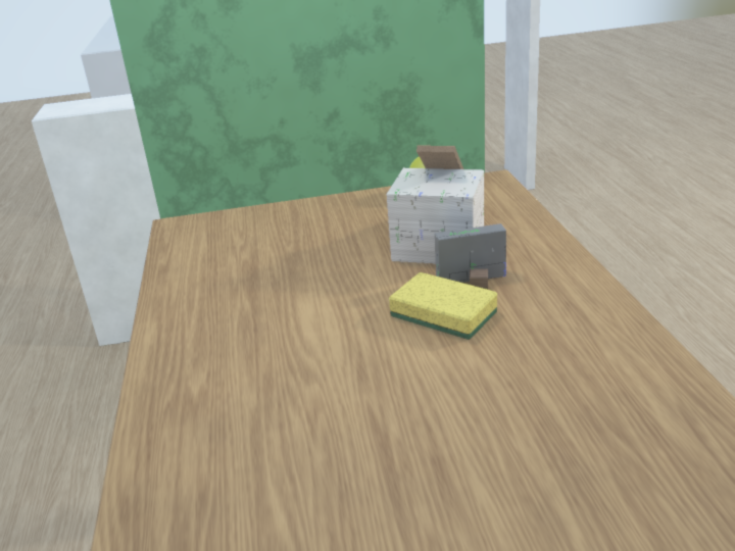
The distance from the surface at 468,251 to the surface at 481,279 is 35 millimetres.
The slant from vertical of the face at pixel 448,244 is 1°.
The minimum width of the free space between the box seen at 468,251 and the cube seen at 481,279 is 4 millimetres.
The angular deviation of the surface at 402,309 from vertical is 2°.
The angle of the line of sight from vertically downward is 61°.
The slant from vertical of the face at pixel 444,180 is 90°.
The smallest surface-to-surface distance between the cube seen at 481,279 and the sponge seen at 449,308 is 20 millimetres.
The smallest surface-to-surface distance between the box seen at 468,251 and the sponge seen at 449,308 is 17 millimetres.
